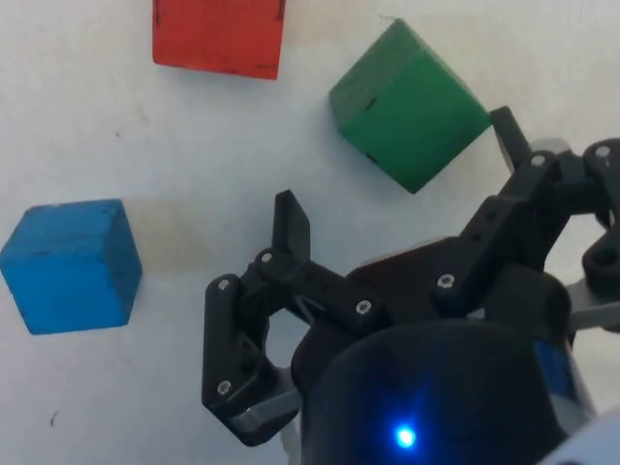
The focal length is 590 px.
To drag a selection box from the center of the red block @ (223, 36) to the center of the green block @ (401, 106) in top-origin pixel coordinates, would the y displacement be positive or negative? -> positive
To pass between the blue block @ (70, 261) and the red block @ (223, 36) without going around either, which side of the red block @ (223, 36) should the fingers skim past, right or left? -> left
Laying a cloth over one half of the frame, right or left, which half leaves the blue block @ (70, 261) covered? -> left
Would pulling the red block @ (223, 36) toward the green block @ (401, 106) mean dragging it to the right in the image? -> yes
